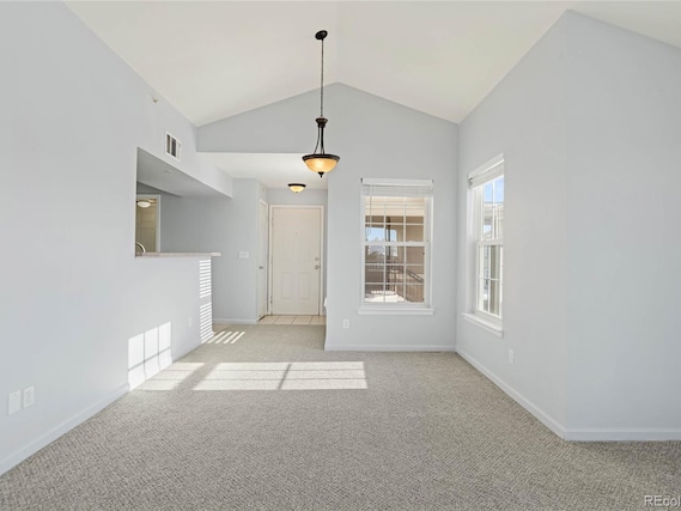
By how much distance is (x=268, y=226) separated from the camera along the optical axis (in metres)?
7.98

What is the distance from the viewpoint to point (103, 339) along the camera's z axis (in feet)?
10.4

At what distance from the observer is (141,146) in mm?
3698

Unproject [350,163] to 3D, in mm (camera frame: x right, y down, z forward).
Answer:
(110, -1067, 5098)

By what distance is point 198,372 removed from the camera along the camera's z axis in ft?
13.7

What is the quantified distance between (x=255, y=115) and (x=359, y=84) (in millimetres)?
1221

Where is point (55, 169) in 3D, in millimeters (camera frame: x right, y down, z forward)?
(-1697, -513, 2614)

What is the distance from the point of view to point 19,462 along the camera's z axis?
2331 millimetres

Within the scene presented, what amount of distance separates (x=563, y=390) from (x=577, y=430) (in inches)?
9.6

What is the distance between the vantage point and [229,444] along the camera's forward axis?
262cm

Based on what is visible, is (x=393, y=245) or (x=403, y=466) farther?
(x=393, y=245)

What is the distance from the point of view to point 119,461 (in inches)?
93.9

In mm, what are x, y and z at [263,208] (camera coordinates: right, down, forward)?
(-1335, -812, 7654)

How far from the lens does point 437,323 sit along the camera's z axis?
17.0 ft

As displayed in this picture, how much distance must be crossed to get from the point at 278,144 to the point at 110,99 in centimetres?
204

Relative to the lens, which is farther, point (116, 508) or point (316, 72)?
point (316, 72)

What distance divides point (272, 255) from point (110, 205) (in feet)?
15.8

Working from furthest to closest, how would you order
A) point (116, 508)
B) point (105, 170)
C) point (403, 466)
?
point (105, 170) > point (403, 466) > point (116, 508)

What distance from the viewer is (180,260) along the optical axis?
15.5 ft

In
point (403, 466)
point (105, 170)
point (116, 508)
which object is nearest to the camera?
point (116, 508)

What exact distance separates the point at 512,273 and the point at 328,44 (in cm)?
261

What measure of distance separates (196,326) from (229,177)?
250 centimetres

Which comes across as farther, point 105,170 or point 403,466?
point 105,170
